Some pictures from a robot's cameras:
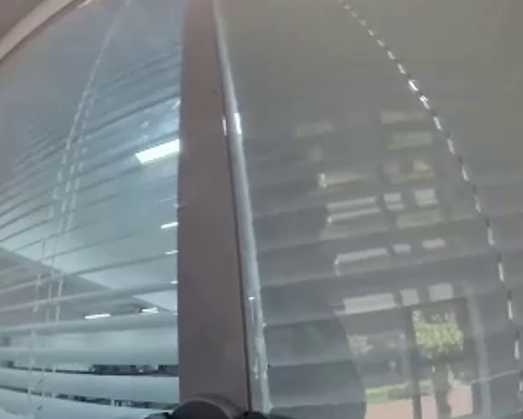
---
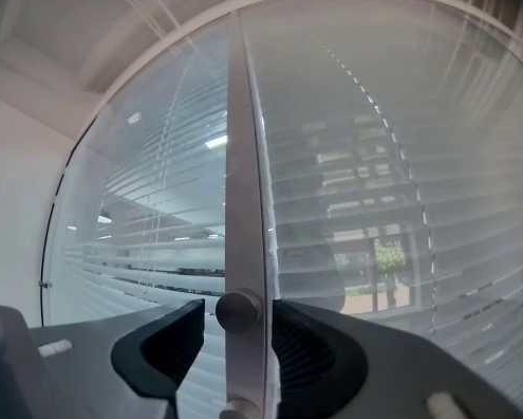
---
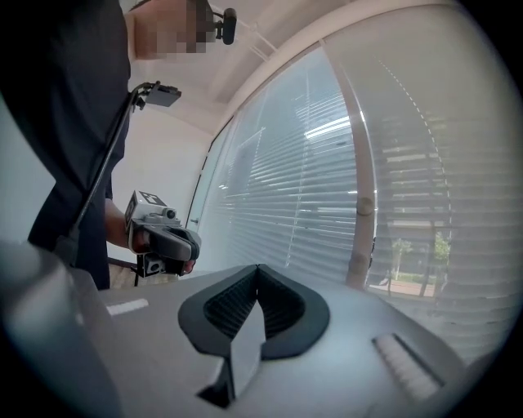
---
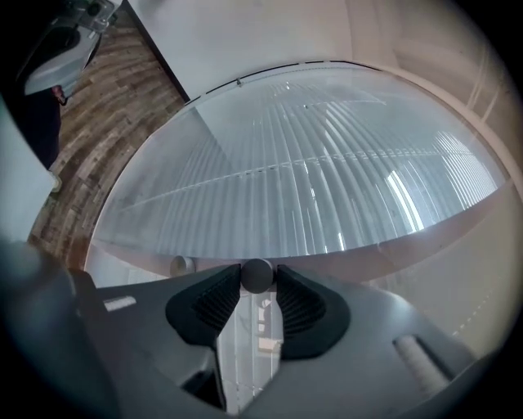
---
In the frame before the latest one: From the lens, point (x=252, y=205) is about 52 cm away.
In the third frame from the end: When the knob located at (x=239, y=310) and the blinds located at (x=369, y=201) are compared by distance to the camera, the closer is the knob.
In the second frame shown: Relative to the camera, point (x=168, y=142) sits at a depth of 27 cm.
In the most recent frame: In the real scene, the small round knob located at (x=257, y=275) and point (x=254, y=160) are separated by 21 cm, point to point.
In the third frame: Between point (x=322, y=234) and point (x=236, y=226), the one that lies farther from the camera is point (x=236, y=226).
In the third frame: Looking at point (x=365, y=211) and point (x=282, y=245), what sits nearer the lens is point (x=365, y=211).
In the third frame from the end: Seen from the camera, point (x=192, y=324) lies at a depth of 7 cm.
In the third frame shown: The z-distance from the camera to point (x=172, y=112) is 146 cm.
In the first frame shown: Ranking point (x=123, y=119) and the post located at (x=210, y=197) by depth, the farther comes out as point (x=123, y=119).
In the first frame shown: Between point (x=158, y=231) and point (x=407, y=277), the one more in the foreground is point (x=407, y=277).
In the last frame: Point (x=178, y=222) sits 22 cm from the camera.
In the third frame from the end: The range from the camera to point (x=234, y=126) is 18 cm.
